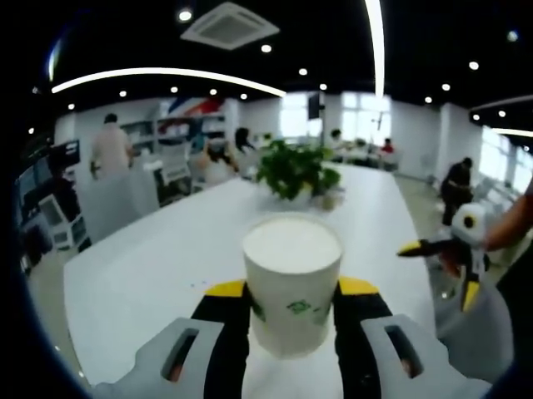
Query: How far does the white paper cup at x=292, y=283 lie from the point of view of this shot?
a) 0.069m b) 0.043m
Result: a
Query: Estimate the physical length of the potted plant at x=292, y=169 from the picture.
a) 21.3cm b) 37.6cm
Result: b
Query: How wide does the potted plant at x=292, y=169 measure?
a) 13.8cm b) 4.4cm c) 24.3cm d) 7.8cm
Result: c
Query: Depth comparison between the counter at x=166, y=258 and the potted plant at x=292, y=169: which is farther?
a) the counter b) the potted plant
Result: b
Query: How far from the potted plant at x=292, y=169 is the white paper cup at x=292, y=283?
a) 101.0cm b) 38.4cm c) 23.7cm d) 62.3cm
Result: d
